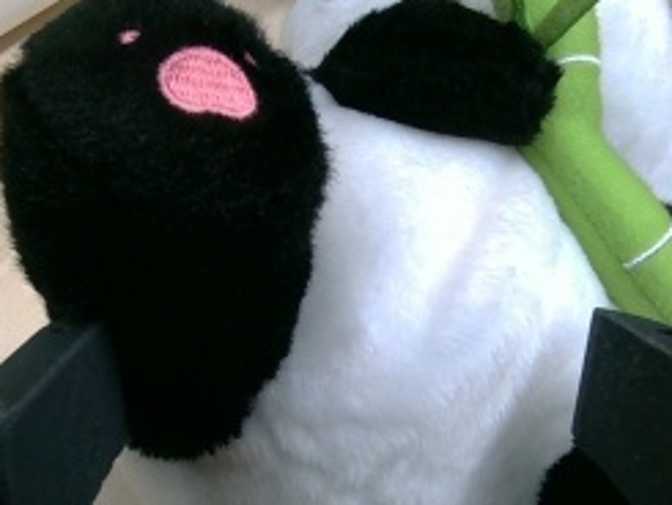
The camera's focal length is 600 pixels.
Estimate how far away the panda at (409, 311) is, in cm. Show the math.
Actual size ≈ 8.3 cm
Edges: (127, 406), (582, 253)
Size in the image = √((582 - 127)² + (406 - 253)²) = 480 px
Depth = focal length × actual size / size in the image = 600 × 8.3 / 480 = 10.4 cm
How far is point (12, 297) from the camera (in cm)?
21.3
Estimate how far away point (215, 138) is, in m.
0.087
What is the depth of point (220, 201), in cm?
8.7
